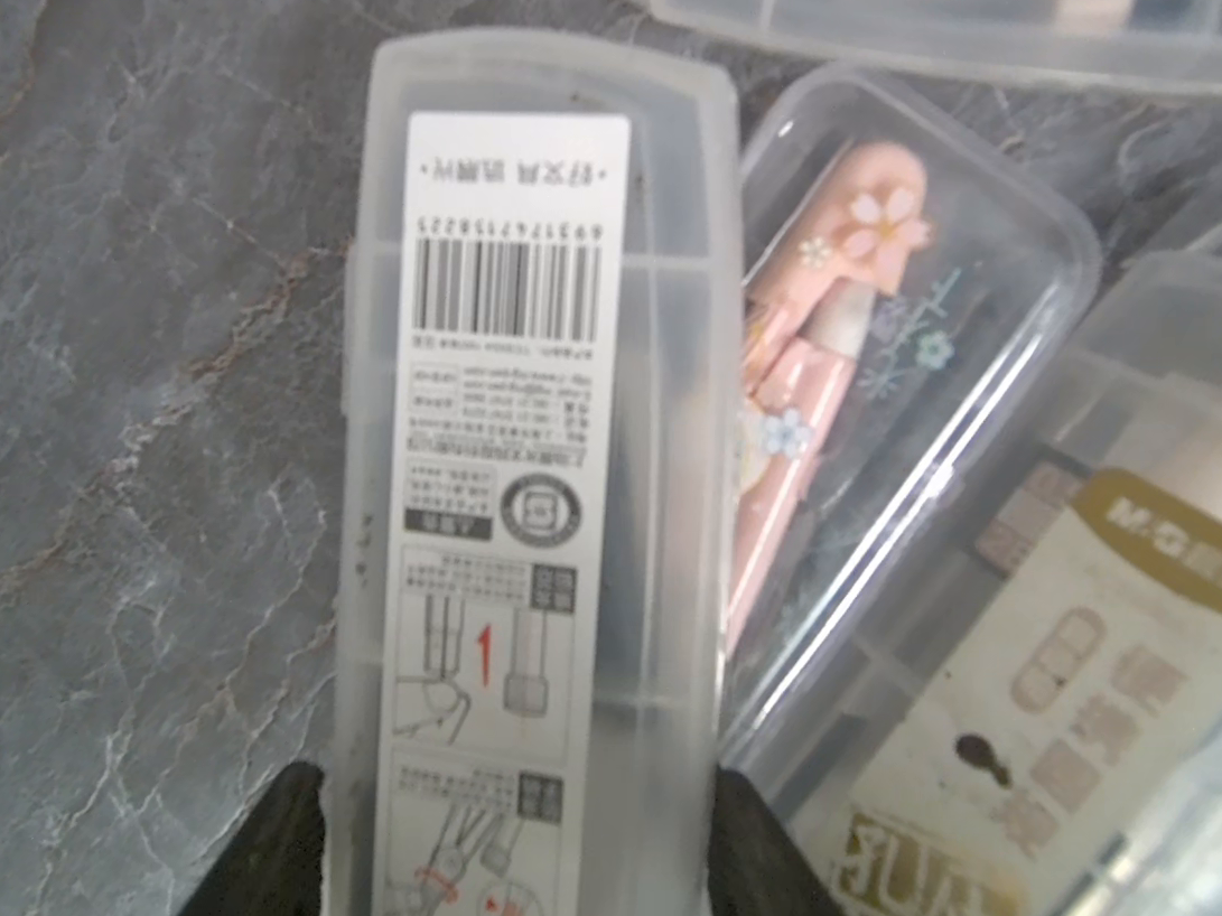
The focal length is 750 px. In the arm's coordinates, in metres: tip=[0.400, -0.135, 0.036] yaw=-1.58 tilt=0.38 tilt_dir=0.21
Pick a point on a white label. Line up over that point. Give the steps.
White label: at (513, 180)
Where the gripper would land: (514, 796)
Error right in the image ≈ 0.001 m
Error up in the image ≈ 0.070 m
Image right, in the arm's axes = (cos(yaw), sin(yaw)) = (cos(-1.58), sin(-1.58)) = (-0.009, -1.000)
Image up, in the arm's axes = (-sin(yaw), cos(yaw)) = (1.000, -0.009)
Move = error right · image right + error up · image up = 0.001 · (-0.009, -1.000) + 0.070 · (1.000, -0.009) = (0.070, -0.002) m
Goal = tip + move = (0.400, -0.135) + (0.070, -0.002) = (0.470, -0.137) m
Distance to move = √(0.070² + (-0.002)²) = 0.070 m
Lined up before moving (within 0.02 m)? 0.070 ≥ 0.02, so no
